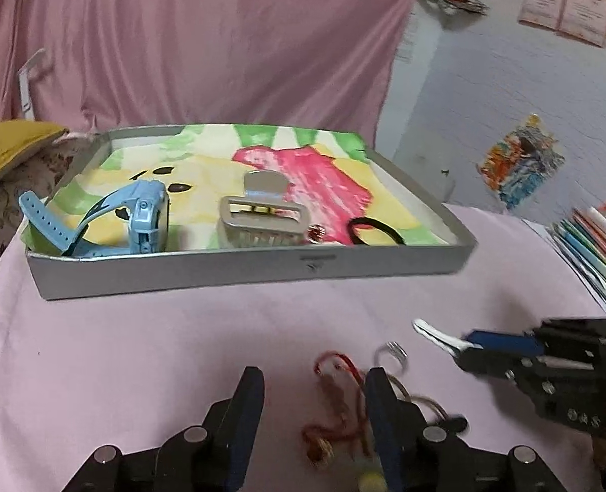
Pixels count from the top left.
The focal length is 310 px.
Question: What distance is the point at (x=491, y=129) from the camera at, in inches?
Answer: Its depth is about 43.7 in.

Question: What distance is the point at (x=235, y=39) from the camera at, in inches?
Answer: Its depth is about 44.0 in.

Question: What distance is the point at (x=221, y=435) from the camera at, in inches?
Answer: Its depth is about 2.7 in.

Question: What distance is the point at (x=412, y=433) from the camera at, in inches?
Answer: Its depth is about 2.8 in.

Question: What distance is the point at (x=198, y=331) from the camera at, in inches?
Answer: Its depth is about 6.9 in.

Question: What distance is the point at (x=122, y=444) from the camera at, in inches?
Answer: Its depth is about 4.3 in.

